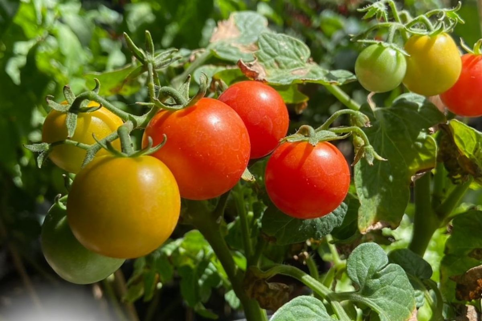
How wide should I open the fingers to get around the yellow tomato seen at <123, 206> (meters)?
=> Roughly 0.029 m.
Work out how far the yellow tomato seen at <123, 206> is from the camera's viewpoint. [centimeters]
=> Roughly 18.0 cm from the viewpoint.
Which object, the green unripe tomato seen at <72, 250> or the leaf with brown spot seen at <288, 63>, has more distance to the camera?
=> the leaf with brown spot
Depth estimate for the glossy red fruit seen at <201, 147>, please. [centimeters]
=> I'd say 19.4 cm.
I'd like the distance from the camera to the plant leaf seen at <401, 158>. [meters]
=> The depth is 0.271 m.
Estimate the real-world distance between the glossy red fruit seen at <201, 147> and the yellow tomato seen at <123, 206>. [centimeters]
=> About 2.8 cm.
